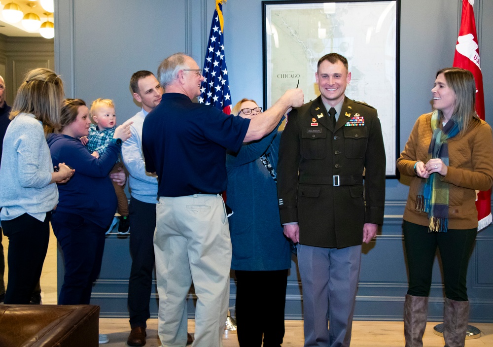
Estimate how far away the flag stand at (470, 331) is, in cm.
341.0
